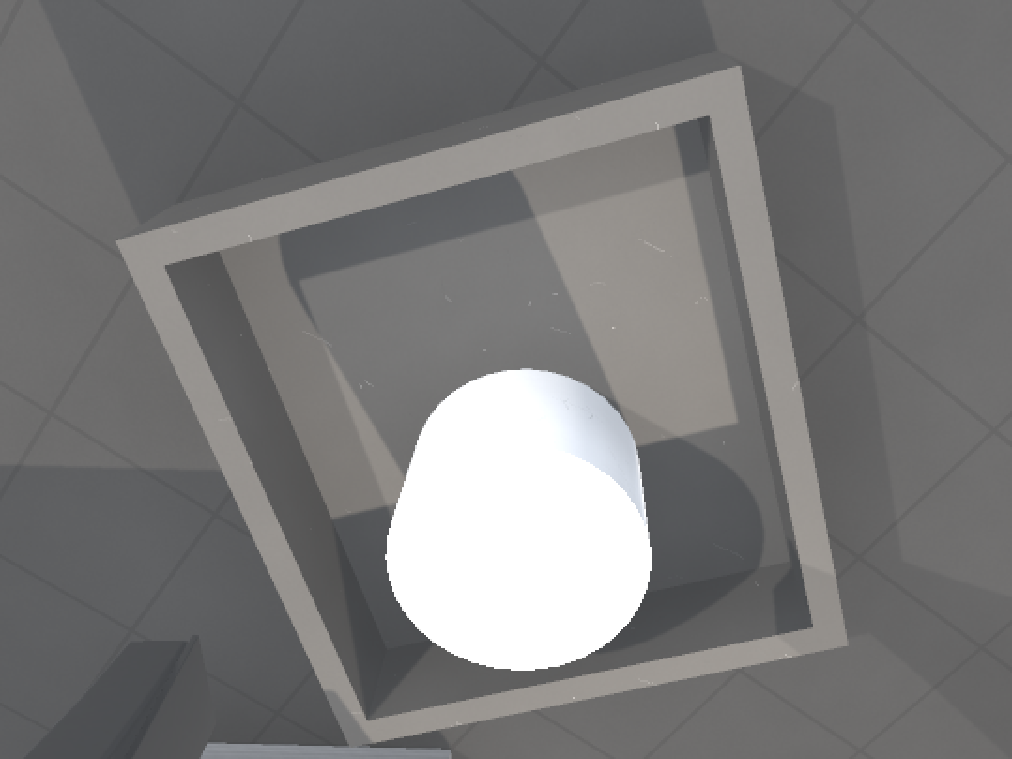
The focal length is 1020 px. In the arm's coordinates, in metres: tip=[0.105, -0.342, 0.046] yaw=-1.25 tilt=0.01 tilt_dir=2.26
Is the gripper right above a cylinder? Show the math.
Cylinder: pixel (521, 523)
Spot straight below the gripper: (600, 309)
Offset right in the image ≈ -0.016 m
Offset up in the image ≈ -0.030 m
Image right, in the arm's axes = (cos(yaw), sin(yaw)) = (cos(-1.25), sin(-1.25)) = (0.315, -0.949)
Image up, in the arm's axes = (-sin(yaw), cos(yaw)) = (0.949, 0.315)
Move = offset right × image right + offset up × image up = -0.016 × (0.315, -0.949) + (-0.030) × (0.949, 0.315) = (-0.034, 0.006) m
New position = tip + move = (0.105, -0.342) + (-0.034, 0.006) = (0.071, -0.336) m
Distance to move = √((-0.034)² + 0.006²) = 0.035 m
Lined up (within 0.02 m)? 0.035 ≥ 0.02, so no
